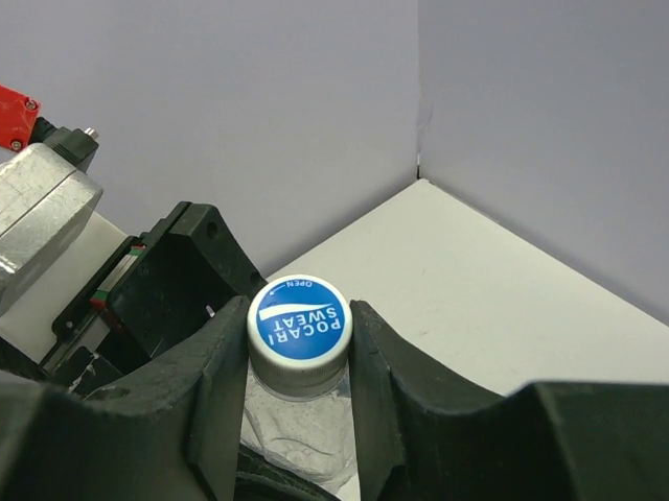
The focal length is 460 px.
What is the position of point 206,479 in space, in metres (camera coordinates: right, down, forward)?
(-0.023, 0.041, 0.080)

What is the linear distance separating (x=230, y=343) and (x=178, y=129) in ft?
1.899

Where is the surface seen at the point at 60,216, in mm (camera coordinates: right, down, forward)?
(-80, -10, 127)

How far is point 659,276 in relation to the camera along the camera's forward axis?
27.59 inches

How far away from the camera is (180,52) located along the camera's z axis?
22.21 inches

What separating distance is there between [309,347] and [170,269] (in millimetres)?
92

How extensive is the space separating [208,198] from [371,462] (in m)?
0.662

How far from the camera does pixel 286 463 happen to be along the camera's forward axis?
0.548ft

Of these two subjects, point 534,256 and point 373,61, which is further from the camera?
point 534,256

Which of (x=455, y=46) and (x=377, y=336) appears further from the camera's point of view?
(x=455, y=46)

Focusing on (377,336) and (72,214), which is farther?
(72,214)

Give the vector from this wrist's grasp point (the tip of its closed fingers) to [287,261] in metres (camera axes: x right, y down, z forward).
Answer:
(-0.082, 0.004, 0.761)

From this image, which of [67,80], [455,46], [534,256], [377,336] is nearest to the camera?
[377,336]

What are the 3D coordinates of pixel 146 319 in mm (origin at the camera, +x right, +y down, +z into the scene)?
(-75, 28, 176)

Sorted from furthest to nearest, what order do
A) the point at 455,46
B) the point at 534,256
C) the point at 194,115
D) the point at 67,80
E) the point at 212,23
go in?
the point at 534,256 > the point at 455,46 > the point at 194,115 > the point at 212,23 > the point at 67,80

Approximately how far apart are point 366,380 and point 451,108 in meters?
0.829

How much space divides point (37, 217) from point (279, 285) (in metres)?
0.072

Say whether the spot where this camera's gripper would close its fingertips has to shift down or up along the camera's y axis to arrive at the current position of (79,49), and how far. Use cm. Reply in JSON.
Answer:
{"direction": "up", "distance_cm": 24.6}

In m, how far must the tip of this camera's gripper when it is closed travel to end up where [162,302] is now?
0.069

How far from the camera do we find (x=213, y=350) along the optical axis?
0.312 feet

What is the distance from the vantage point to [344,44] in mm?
722

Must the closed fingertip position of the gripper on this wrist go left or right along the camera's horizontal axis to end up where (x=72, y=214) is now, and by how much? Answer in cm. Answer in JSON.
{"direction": "left", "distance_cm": 6.6}

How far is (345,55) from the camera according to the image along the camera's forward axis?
2.411 ft

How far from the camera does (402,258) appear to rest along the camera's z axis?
2.892 feet

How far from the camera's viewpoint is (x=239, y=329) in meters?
0.119

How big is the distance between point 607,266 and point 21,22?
2.866 feet

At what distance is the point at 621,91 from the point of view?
1.962 ft
